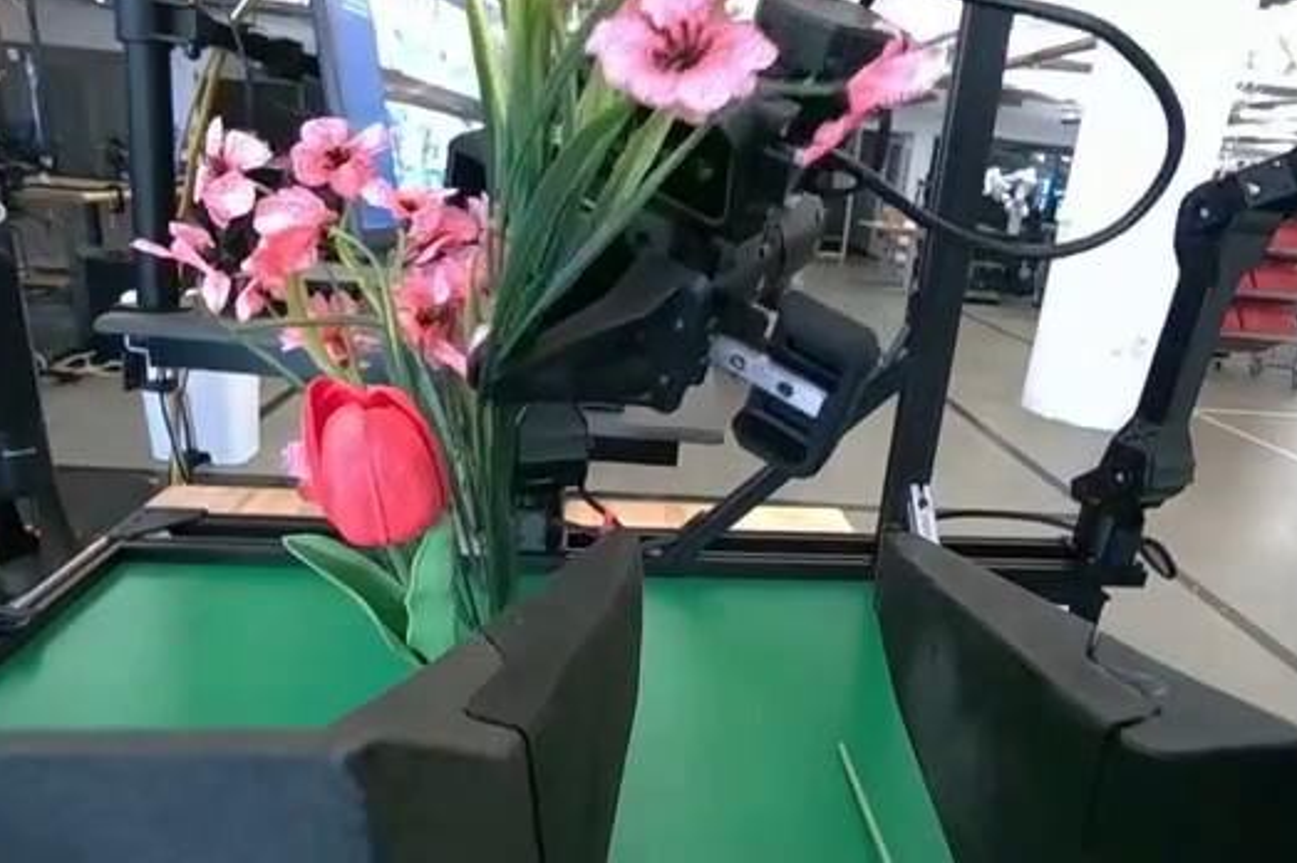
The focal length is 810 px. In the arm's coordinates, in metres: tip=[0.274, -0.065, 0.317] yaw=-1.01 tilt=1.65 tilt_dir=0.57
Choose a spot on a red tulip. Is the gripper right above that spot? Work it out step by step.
Red tulip: at (373, 452)
Going straight down, the gripper lands: below the picture
Offset right in the picture ≈ -0.089 m
Offset up in the picture ≈ 0.092 m
Picture right, in the arm's axes = (cos(yaw), sin(yaw)) = (cos(-1.01), sin(-1.01)) = (0.532, -0.847)
Picture up, in the arm's axes = (-sin(yaw), cos(yaw)) = (0.847, 0.532)
Move = offset right · picture right + offset up · picture up = -0.089 · (0.532, -0.847) + 0.092 · (0.847, 0.532) = (0.031, 0.124) m
Target = tip + move = (0.274, -0.065) + (0.031, 0.124) = (0.305, 0.059) m
Length of the move = √(0.031² + 0.124²) = 0.128 m
Lined up (within 0.02 m)? 0.128 ≥ 0.02, so no
